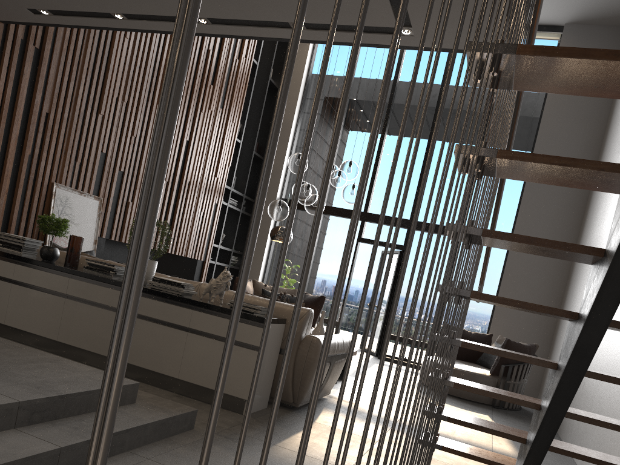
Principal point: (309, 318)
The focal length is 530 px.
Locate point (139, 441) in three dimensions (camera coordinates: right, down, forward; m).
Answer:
(-0.85, 0.61, 2.66)

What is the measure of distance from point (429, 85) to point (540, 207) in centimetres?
862

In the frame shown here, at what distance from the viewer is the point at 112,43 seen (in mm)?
5857

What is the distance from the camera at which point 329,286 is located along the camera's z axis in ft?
32.6

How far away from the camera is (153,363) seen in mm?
3932

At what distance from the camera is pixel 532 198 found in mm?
8568

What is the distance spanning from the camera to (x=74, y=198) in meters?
5.82

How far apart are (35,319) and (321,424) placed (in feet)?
8.12

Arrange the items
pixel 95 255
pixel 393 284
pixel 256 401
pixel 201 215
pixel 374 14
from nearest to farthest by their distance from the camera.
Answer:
pixel 374 14, pixel 256 401, pixel 95 255, pixel 201 215, pixel 393 284

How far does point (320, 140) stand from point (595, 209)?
5.02 meters

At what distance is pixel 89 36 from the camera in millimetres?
5536

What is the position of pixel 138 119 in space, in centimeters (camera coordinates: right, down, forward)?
(-209, -244, 648)

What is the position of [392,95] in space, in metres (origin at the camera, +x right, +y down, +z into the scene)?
(1.47, -4.00, 9.50)

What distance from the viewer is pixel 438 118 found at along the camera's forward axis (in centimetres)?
91

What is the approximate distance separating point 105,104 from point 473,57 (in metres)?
5.83

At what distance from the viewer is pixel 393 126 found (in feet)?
31.5

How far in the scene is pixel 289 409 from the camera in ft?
13.7

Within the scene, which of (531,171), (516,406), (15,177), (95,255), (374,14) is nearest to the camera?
(531,171)

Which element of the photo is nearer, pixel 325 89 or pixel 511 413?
pixel 511 413

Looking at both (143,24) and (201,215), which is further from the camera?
(201,215)

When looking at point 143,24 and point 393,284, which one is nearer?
point 143,24

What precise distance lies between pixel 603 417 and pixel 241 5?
10.6 ft

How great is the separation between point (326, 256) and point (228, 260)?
183 cm
